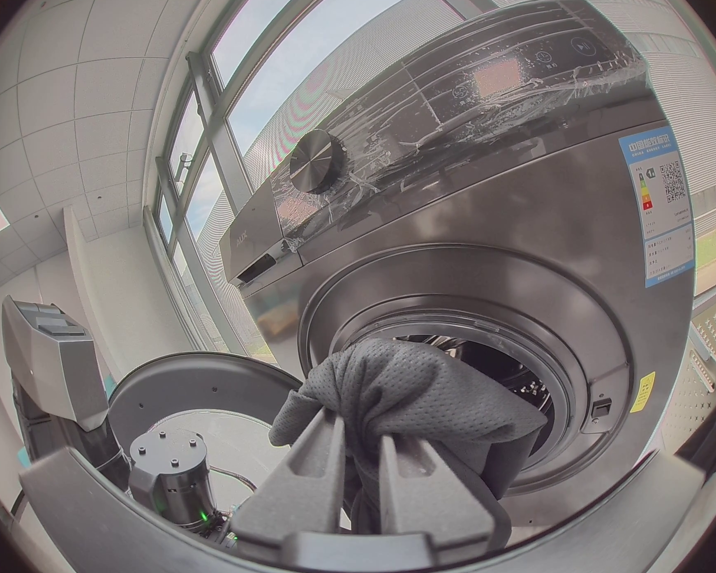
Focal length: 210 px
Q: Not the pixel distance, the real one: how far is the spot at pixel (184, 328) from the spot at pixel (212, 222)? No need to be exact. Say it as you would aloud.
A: two thousand thirty-two millimetres
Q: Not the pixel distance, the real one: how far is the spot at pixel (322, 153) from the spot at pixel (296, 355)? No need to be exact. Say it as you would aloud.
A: three hundred two millimetres
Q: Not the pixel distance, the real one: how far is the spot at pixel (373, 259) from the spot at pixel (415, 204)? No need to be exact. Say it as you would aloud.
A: sixty-six millimetres
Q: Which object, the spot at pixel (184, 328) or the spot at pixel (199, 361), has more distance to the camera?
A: the spot at pixel (184, 328)
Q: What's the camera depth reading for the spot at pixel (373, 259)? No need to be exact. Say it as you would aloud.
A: one hundred ninety-nine millimetres
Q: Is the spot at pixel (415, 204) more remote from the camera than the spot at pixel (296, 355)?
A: no
